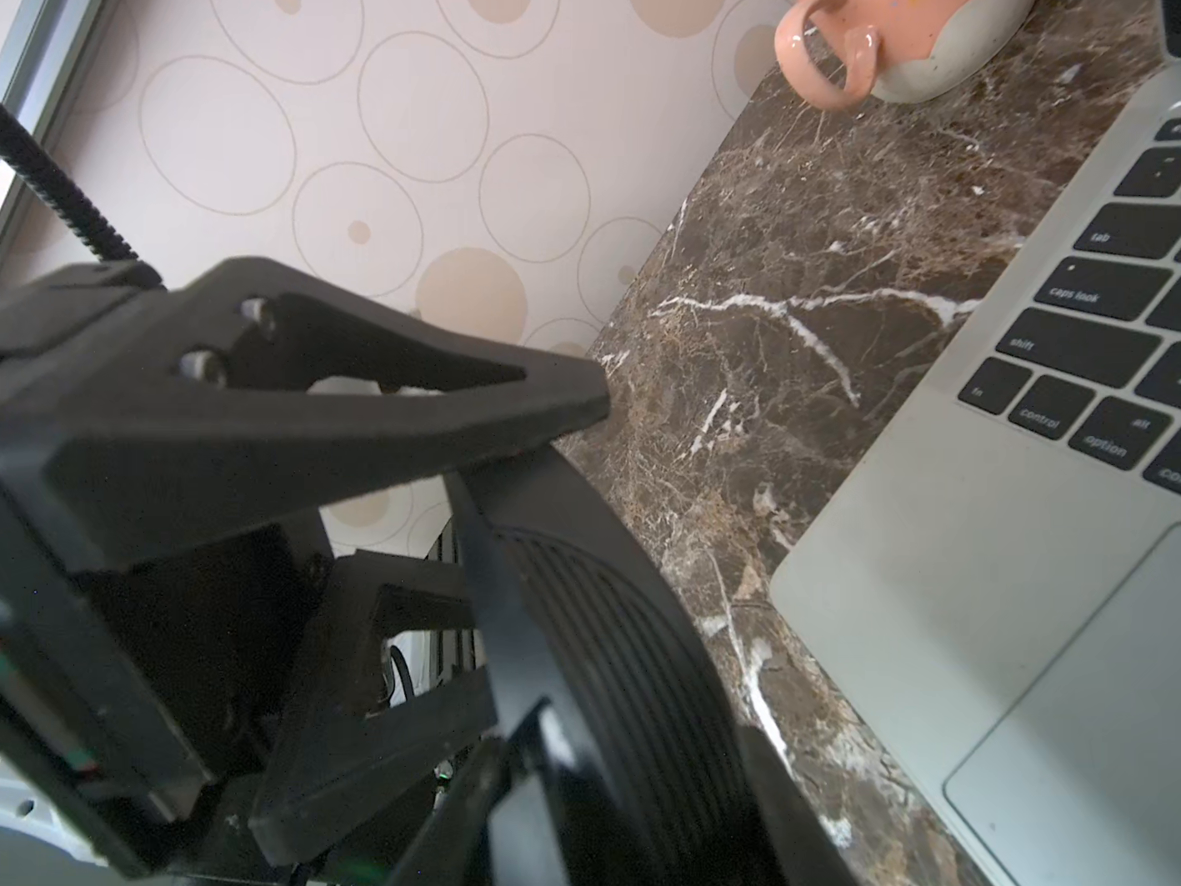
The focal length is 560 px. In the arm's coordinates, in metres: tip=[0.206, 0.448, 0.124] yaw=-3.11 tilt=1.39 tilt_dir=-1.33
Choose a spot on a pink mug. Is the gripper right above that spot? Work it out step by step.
Pink mug: pixel (916, 10)
Going straight down, the gripper lands at: (945, 874)
Offset right in the image: about 0.132 m (measured parallel to the ground, though from here the point appears left of the landing spot)
Offset up in the image: about 0.260 m
Image right, in the arm's axes = (cos(yaw), sin(yaw)) = (cos(-3.11), sin(-3.11)) = (-1.000, -0.032)
Image up, in the arm's axes = (-sin(yaw), cos(yaw)) = (0.032, -1.000)
Move = offset right * image right + offset up * image up = 0.132 * (-1.000, -0.032) + 0.260 * (0.032, -1.000) = (-0.124, -0.264) m
Target = tip + move = (0.206, 0.448) + (-0.124, -0.264) = (0.082, 0.184) m
Distance to move = sqrt((-0.124)^2 + (-0.264)^2) = 0.292 m
Lined up (within 0.02 m)? 0.292 >= 0.02, so no
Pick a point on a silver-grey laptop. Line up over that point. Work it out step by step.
Silver-grey laptop: pixel (1099, 586)
Going straight down, the gripper lands at: (945, 874)
Offset right in the image: about 0.064 m
Offset up in the image: about 0.044 m
Image right, in the arm's axes = (cos(yaw), sin(yaw)) = (cos(-3.11), sin(-3.11)) = (-1.000, -0.032)
Image up, in the arm's axes = (-sin(yaw), cos(yaw)) = (0.032, -1.000)
Move = offset right * image right + offset up * image up = 0.064 * (-1.000, -0.032) + 0.044 * (0.032, -1.000) = (-0.063, -0.046) m
Target = tip + move = (0.206, 0.448) + (-0.063, -0.046) = (0.143, 0.402) m
Distance to move = sqrt((-0.063)^2 + (-0.046)^2) = 0.078 m
Lined up before the move (within 0.02 m)? 0.078 >= 0.02, so no
